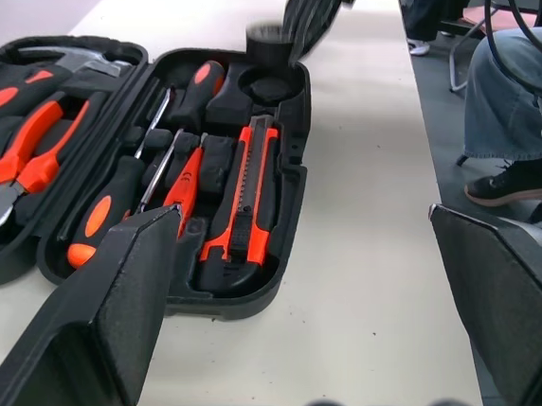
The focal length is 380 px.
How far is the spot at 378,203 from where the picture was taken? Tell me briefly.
That's 26.4 centimeters.
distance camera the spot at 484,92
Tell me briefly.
The camera is 86.3 centimeters from the spot at 484,92.
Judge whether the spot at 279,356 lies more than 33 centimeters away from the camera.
No
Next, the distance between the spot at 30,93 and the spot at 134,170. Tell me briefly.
approx 12.0 centimeters
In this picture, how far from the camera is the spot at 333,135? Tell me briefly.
Its depth is about 30.7 centimeters.
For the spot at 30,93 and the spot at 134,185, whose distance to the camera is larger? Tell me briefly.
That's the spot at 30,93.
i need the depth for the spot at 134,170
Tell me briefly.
Close to 25.1 centimeters.
